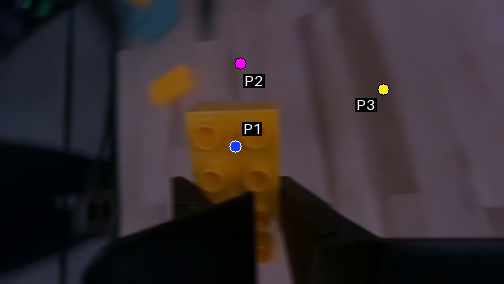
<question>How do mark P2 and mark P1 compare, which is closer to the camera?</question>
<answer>mark P1</answer>
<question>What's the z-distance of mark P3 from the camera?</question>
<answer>10.7 inches</answer>
